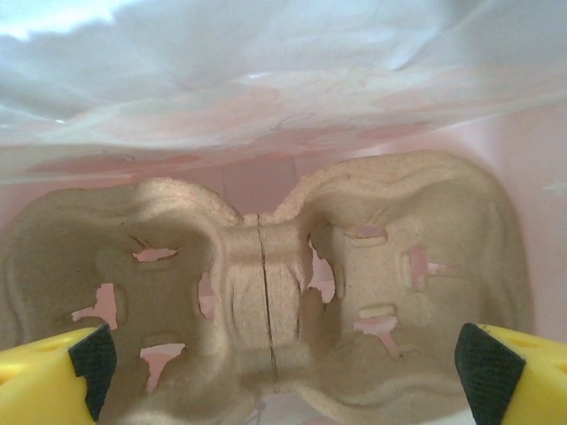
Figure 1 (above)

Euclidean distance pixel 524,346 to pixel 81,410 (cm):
10
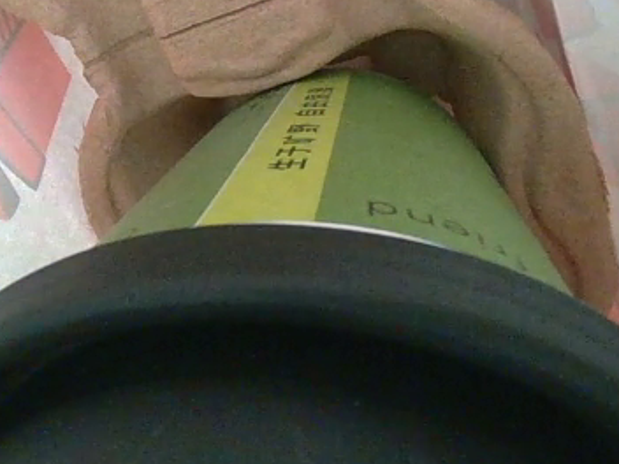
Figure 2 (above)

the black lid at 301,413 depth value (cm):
6
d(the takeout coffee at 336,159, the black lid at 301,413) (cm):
5
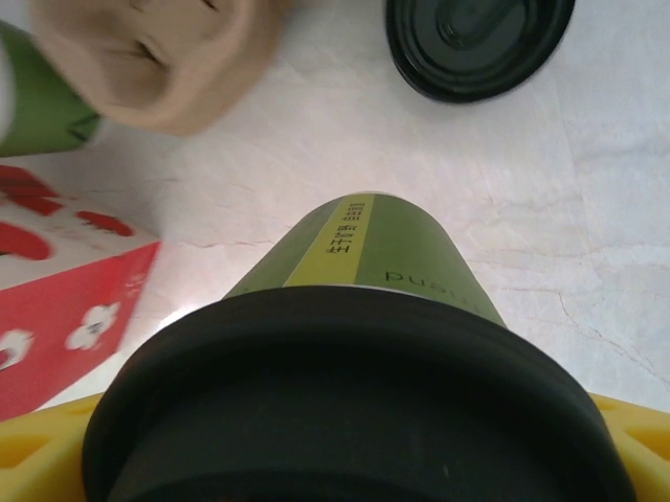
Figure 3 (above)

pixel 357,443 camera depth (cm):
5
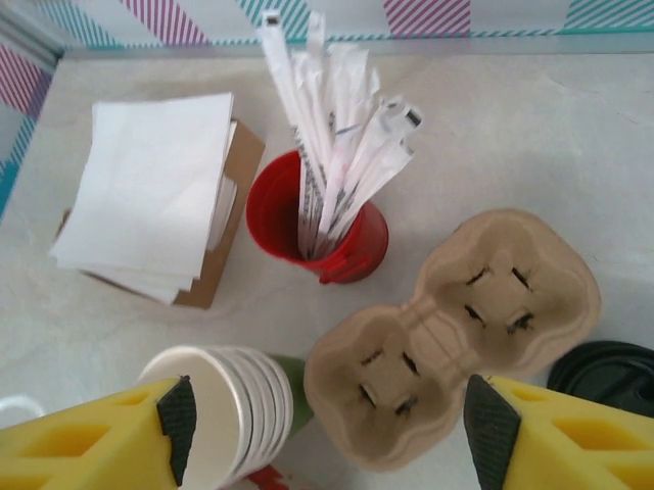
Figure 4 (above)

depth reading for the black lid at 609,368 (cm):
27
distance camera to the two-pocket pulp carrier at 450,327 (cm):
28
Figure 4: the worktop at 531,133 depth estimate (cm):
37
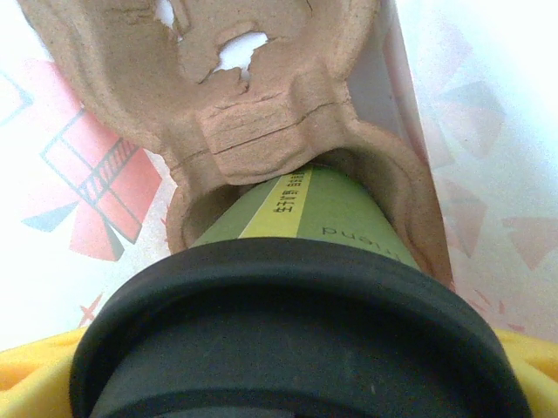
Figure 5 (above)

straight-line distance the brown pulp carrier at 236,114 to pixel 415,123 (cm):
8
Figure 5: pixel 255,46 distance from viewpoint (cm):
14
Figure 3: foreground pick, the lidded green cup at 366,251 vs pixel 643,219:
lidded green cup at 366,251
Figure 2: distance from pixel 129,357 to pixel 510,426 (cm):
3
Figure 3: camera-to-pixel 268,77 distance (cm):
27
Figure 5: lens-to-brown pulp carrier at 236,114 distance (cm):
13
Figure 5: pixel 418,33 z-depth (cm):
13
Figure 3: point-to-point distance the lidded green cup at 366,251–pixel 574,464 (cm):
5
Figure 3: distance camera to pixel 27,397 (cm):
23
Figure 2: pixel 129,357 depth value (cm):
6
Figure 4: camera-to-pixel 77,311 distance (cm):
52
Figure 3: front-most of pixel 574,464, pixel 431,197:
pixel 574,464
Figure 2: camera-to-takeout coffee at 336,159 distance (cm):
10
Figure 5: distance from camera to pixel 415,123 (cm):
15
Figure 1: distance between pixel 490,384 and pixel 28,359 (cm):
10
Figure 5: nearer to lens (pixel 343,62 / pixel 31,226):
pixel 343,62
